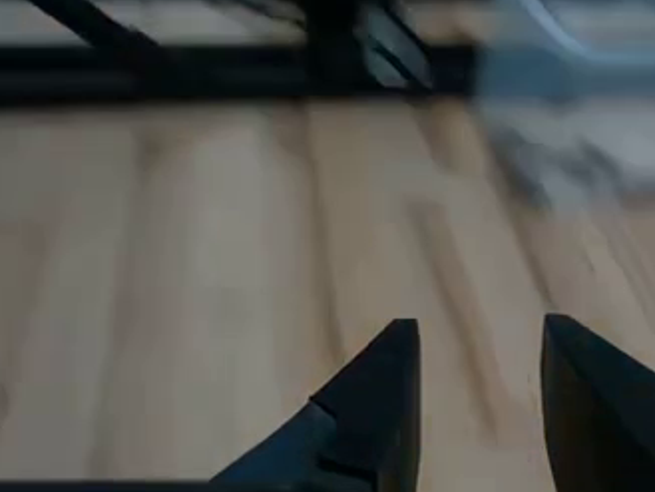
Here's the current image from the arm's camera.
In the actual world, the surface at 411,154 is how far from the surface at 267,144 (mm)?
117 millimetres

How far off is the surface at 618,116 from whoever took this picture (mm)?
426 millimetres

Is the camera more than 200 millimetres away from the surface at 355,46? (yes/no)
yes

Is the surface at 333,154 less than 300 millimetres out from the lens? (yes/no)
no

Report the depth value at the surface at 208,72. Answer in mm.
562 millimetres

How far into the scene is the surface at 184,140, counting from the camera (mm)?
534 millimetres

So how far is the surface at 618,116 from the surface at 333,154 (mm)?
220 millimetres

